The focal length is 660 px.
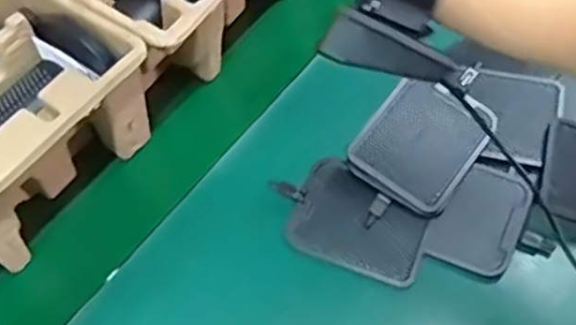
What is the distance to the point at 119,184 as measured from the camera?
1.901 ft

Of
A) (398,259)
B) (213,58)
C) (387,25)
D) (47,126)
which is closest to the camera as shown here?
(387,25)

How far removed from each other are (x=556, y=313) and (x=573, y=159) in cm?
11.5

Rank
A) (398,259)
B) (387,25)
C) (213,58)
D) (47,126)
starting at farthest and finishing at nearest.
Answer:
(213,58) → (398,259) → (47,126) → (387,25)

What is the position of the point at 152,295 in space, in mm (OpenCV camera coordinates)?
(-100, 98, 481)

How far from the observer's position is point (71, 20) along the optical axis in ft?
1.609

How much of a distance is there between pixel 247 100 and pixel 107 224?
0.169 meters

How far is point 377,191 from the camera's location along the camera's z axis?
49.1 centimetres

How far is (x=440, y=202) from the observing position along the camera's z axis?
0.480m

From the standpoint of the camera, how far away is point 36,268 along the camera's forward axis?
534mm

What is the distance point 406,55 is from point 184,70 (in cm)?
28.3

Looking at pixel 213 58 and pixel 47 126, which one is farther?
pixel 213 58

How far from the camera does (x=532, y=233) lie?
1.598 feet

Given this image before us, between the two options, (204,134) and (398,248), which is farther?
(204,134)

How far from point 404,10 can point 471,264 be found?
0.209 meters

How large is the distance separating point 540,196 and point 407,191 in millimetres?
99

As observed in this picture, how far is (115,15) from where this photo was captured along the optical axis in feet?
1.590

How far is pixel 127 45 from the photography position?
1.591 feet

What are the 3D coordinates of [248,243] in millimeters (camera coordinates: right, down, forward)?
(-30, 61, 494)

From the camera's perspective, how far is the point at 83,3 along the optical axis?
1.614 ft

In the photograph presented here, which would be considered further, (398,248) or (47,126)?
(398,248)

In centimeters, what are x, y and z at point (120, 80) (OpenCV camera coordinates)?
(-12.1, -6.0, 48.0)

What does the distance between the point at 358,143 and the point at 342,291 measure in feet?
0.360
